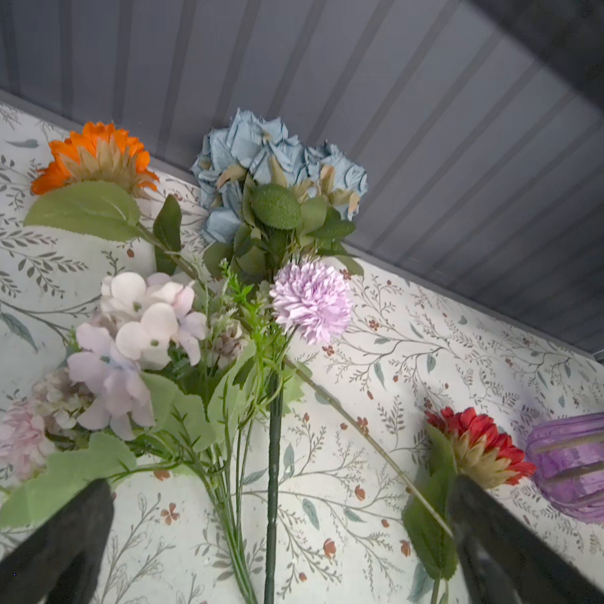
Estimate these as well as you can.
[request] Trading the positions of the lilac flower at (310, 290) and the orange daisy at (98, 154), which of them, the lilac flower at (310, 290) or the orange daisy, moves to the left?
A) the lilac flower B) the orange daisy
[reply] A) the lilac flower
[request] If this picture were projected onto a screen, which side would the orange daisy be on for the audience in front: right or left?
A) right B) left
[reply] B) left
